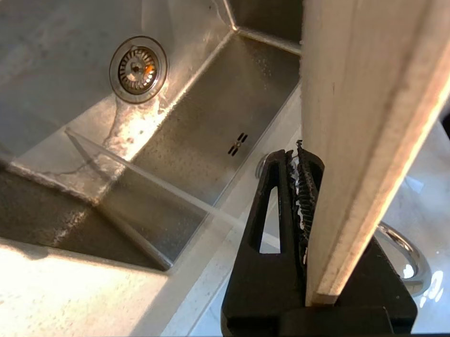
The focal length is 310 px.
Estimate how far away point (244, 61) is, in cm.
64.2
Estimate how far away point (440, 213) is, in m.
0.559
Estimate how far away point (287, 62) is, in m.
0.627
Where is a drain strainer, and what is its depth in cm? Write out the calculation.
Pixel: (139, 63)
Endpoints: (138, 36), (138, 103)
Size in the image = 103 - 36 = 67 px
Real size ~ 11.3 cm
Depth = focal length * real size / size in the image = 310 * 11.3 / 67 = 52.3 cm
